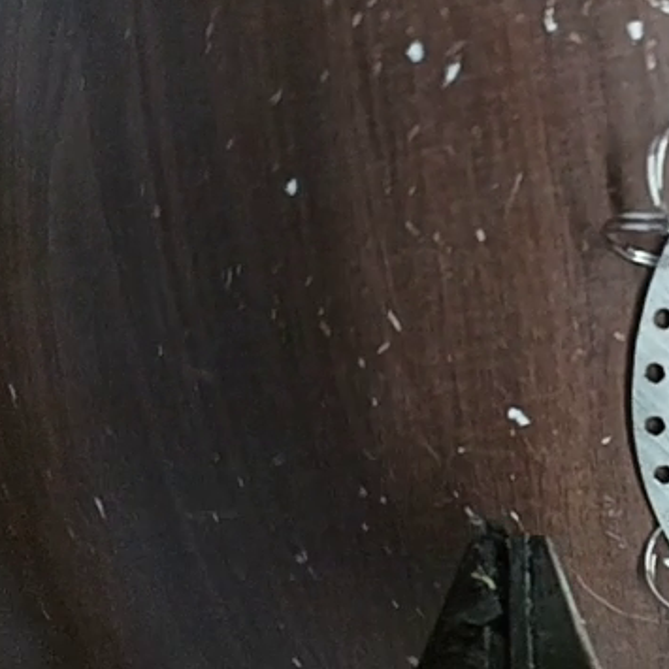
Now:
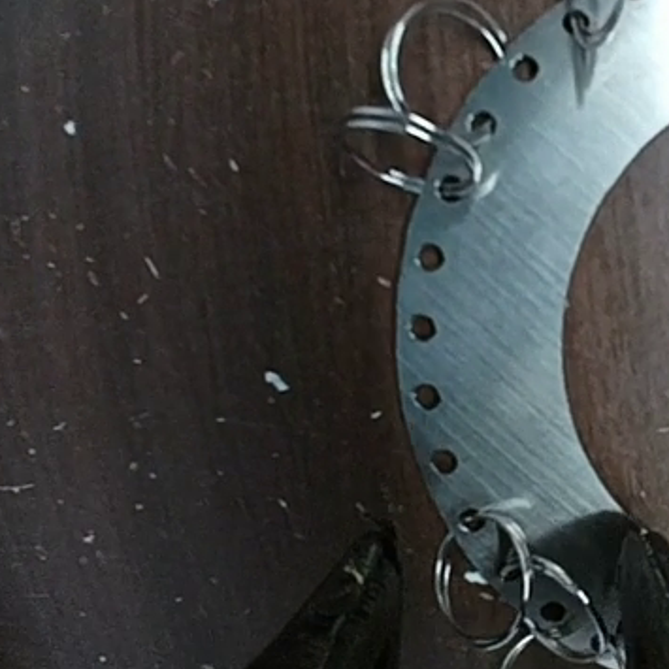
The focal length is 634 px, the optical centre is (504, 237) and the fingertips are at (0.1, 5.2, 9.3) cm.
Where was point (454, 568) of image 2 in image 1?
[658, 556]
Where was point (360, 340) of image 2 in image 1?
[597, 382]
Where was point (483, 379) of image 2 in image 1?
out of view
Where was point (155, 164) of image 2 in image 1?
[395, 229]
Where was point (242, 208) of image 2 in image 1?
[489, 272]
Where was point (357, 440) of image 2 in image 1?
[587, 461]
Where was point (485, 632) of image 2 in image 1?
out of view
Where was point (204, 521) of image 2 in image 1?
[436, 537]
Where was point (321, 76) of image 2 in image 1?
[562, 163]
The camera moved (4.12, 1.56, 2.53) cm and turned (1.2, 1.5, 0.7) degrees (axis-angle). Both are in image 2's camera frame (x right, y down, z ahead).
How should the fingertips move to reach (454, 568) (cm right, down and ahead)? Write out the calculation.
In image 1: (658, 556)
Lens distortion: too large to triangulate
Depth ≈ 10.3 cm
Right of the camera ≈ -0.9 cm
Down from the camera ≈ 5.9 cm
From the fingertips = (right, down, depth) - fingertips = (-0.9, 5.9, 10.3) - (0.1, 5.2, 9.3) = (-1.0, 0.7, 1.0) cm
Between the fingers? maybe
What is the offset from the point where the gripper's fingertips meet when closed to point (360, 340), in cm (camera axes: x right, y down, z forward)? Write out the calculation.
In image 1: (597, 382)
Lens distortion: small
Without the rotation = (597, 382) rotated by (-1.2, -1.5, -0.7) degrees = (582, 394)
Shift in x = 582 - 360 = 222 px
Pixels from centre = 582 - 504 = 78 px
Depth = (focal length * move right - pixels from centre * move ahead) / shift = (634 * 4.12 - 78 * 2.53) / 222 = (2612.08 - 197.34) / 222 = 2414.74 / 222 = 10.9 cm
Right of the camera = (x - centre x) * depth / focal length = (360 - 504) * 10.9 / 634 = -2.5 cm
Down from the camera = (y - centre y) * depth / focal length = (340 - 237) * 10.9 / 634 = 1.8 cm
From the fingertips = (right, down, depth) - fingertips = (-2.5, 1.8, 10.9) - (0.1, 5.2, 9.3) = (-2.6, -3.4, 1.6) cm
Between the fingers? no
